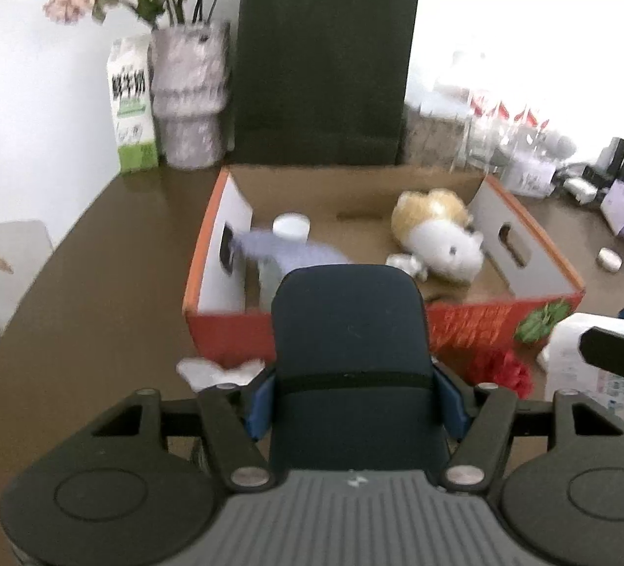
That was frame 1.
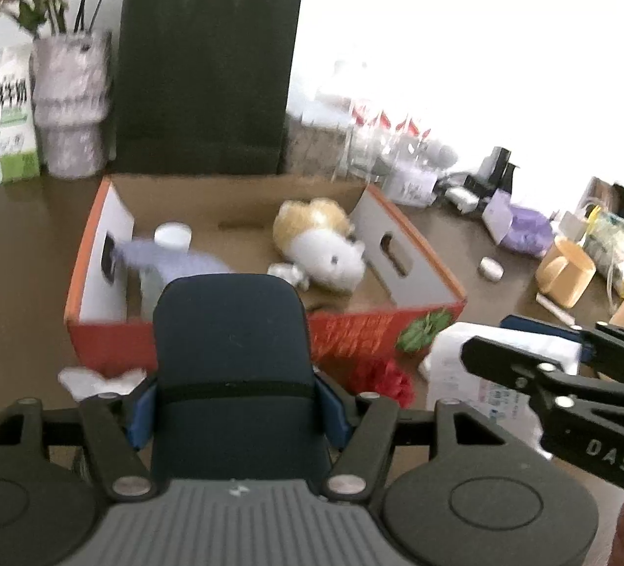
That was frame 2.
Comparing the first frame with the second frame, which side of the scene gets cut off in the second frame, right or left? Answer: left
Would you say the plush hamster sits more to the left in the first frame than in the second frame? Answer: no
